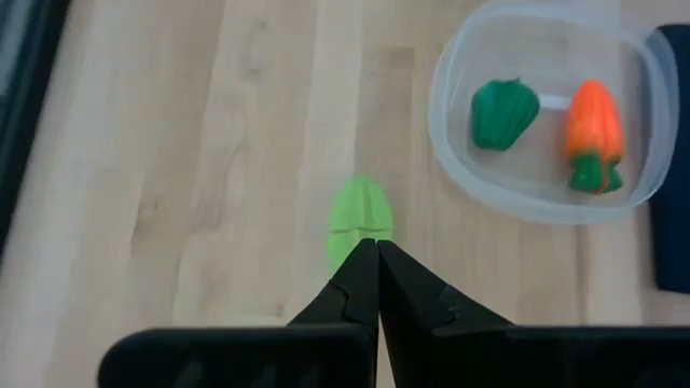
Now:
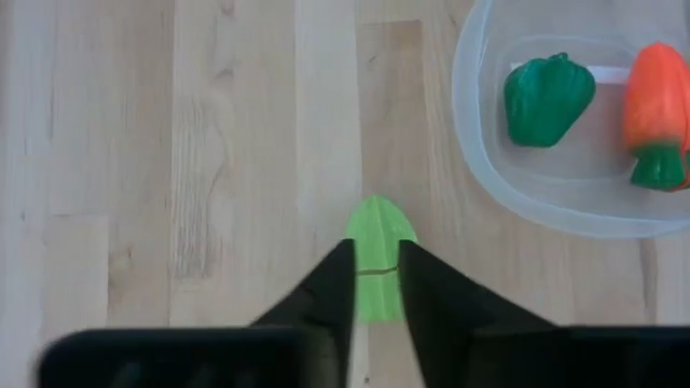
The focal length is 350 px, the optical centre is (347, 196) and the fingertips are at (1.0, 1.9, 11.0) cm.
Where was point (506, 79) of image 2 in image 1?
[473, 95]
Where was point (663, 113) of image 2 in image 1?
[592, 131]
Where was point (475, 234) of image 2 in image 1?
[442, 216]
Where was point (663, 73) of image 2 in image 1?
[594, 103]
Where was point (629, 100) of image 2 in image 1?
[568, 122]
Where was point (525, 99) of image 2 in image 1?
[484, 109]
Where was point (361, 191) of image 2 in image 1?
[352, 174]
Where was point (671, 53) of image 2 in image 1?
[601, 88]
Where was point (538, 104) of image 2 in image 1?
[494, 113]
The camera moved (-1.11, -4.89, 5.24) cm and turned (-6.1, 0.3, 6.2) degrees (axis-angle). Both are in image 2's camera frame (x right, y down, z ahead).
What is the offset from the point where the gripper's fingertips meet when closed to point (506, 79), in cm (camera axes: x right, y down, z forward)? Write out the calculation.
Match in image 1: (473, 95)
Lens distortion: small
With the camera's turn undone = (473, 95) rotated by (6.1, -0.3, -6.2) degrees = (462, 40)
Shift in x = 462 − 506 = -44 px
Pixels from centre = 462 − 347 = 115 px
Depth = (focal length × move right − pixels from centre × move ahead) ÷ shift = (350 × (-1.11) − 115 × 5.24) ÷ (-44) = (-388.5 − 602.6) ÷ (-44) = -991.1 ÷ (-44) = 22.5 cm
Right of the camera = (x − centre x) × depth ÷ focal length = (506 − 347) × 22.5 ÷ 350 = 10.2 cm
Down from the camera = (y − centre y) × depth ÷ focal length = (79 − 196) × 22.5 ÷ 350 = -7.5 cm
From the fingertips = (right, down, depth) − fingertips = (10.2, -7.5, 22.5) − (1.0, 1.9, 11.0) = (9.2, -9.4, 11.5) cm
Between the fingers? no
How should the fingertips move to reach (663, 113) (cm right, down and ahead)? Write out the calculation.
Match in image 1: (592, 131)
Lens distortion: small
With the camera's turn undone = (592, 131) rotated by (6.1, -0.3, -6.2) degrees = (586, 65)
Shift in x = 586 − 663 = -77 px
Pixels from centre = 586 − 347 = 239 px
Depth = (focal length × move right − pixels from centre × move ahead) ÷ shift = (350 × (-1.11) − 239 × 5.24) ÷ (-77) = (-388.5 − 1252.36) ÷ (-77) = -1640.86 ÷ (-77) = 21.3 cm
Right of the camera ≈ 19.5 cm
Down from the camera ≈ -5.1 cm
From the fingertips = (right, down, depth) − fingertips = (19.5, -5.1, 21.3) − (1.0, 1.9, 11.0) = (18.5, -7.0, 10.3) cm
Between the fingers? no
